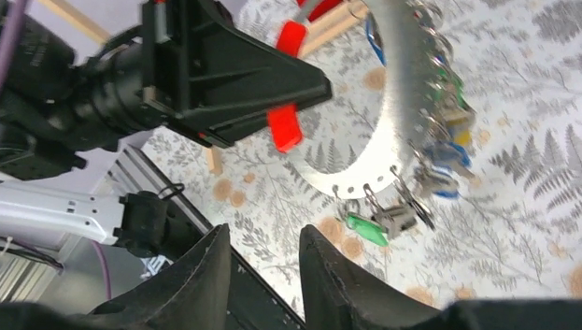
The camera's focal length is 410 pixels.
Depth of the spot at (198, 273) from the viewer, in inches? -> Estimated at 3.7in.
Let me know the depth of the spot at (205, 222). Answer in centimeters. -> Roughly 67.4cm from the viewpoint.
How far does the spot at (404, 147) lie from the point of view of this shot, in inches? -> It's roughly 8.3in from the lens.
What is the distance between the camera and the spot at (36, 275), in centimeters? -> Estimated at 85.9cm.
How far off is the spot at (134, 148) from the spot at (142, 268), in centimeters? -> About 27.5cm, straight-line.
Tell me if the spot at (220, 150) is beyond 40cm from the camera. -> Yes.
